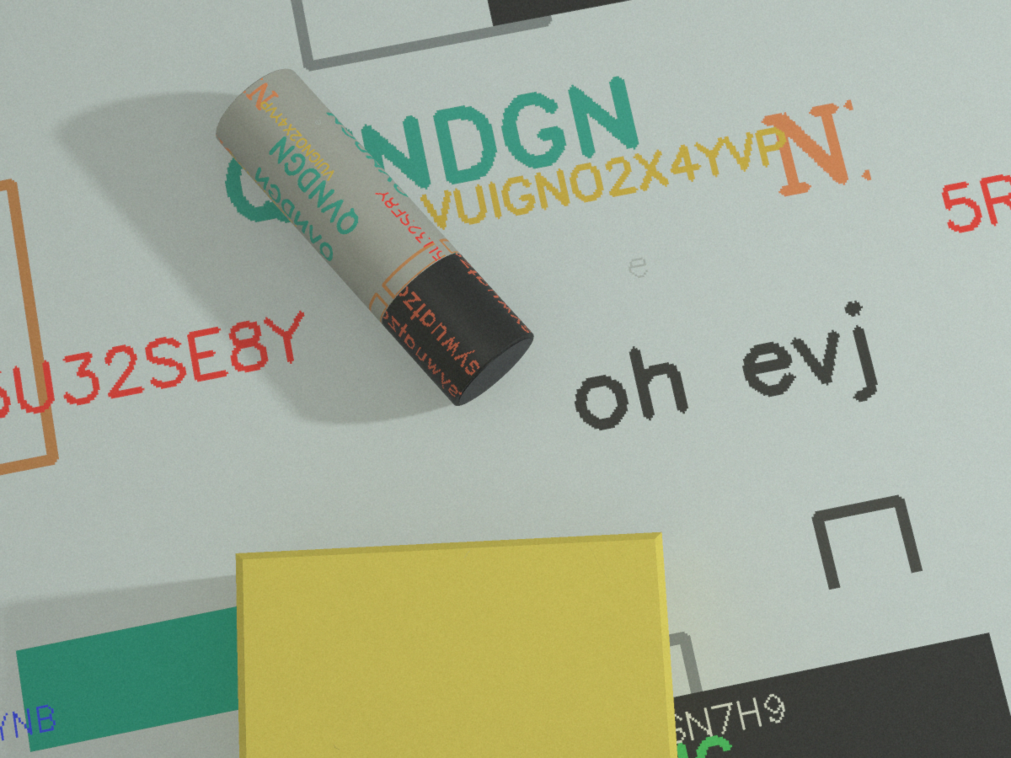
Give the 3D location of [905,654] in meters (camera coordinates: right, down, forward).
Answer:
(0.068, 0.047, 0.347)

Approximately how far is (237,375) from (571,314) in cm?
6.0

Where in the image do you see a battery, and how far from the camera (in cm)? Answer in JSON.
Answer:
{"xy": [373, 236], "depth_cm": 34.6}

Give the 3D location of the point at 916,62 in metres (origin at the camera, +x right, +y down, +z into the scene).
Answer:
(0.075, -0.058, 0.373)

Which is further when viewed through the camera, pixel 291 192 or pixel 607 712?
pixel 291 192

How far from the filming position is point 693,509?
1.158 feet

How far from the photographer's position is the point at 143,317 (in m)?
0.361

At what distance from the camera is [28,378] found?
359 mm

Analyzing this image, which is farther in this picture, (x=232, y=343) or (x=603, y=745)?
(x=232, y=343)

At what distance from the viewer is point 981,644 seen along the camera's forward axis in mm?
347

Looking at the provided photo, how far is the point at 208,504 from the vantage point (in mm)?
353

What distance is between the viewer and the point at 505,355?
13.58 inches

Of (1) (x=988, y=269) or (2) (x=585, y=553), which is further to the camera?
(1) (x=988, y=269)

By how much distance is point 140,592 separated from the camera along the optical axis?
350mm

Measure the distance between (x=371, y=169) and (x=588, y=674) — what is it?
95 millimetres

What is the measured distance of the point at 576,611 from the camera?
1.070ft

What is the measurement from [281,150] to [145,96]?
37 mm
